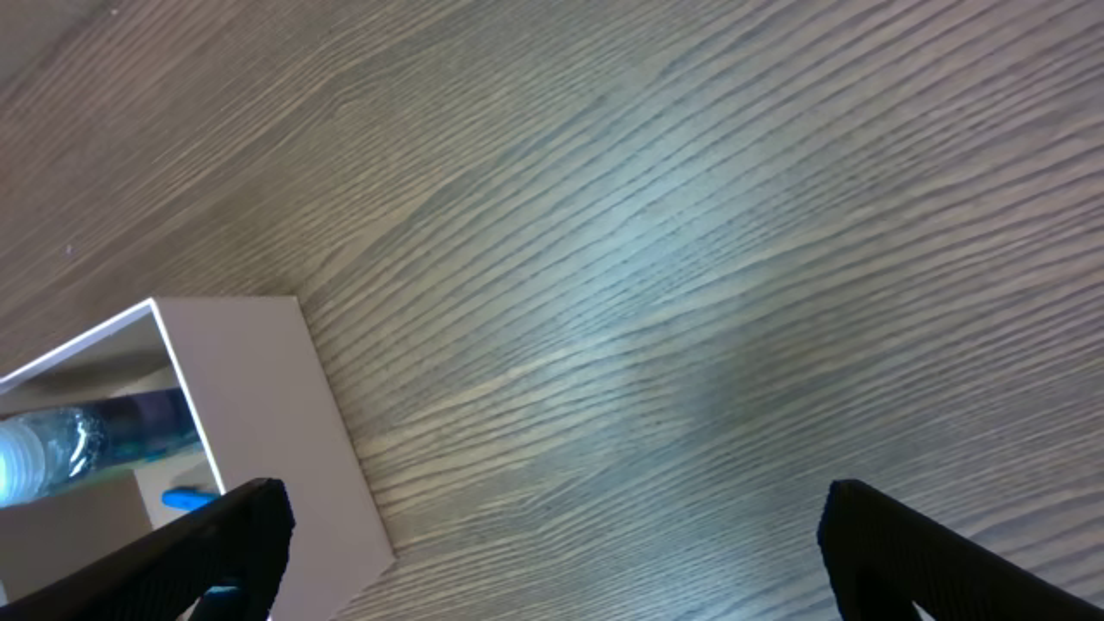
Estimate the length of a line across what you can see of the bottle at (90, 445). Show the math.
Actual size ≈ 3.8 cm
Endpoints: (78, 404), (99, 472)
Size in pixels = √((99 − 78)² + (472 − 404)²) = 71 px
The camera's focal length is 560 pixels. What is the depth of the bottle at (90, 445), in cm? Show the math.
Depth = focal length × actual size / size in pixels = 560 × 3.8 / 71 = 30.0 cm
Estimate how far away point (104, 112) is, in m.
0.415
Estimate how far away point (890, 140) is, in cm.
28.2
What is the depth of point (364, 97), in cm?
35.9
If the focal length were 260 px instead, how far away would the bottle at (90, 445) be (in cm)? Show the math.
Depth = focal length × actual size / size in pixels = 260 × 3.8 / 71 = 13.9 cm
